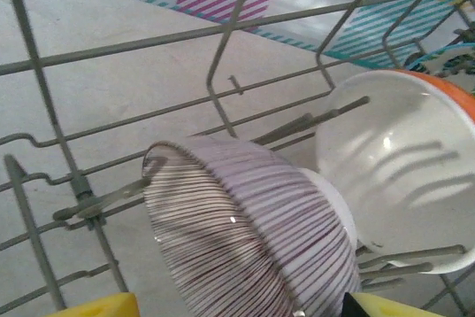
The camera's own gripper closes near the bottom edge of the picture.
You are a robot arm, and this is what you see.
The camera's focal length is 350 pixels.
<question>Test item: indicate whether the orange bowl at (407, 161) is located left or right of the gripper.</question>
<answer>right</answer>
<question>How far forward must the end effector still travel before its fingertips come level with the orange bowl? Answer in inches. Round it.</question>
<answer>about 5 inches</answer>
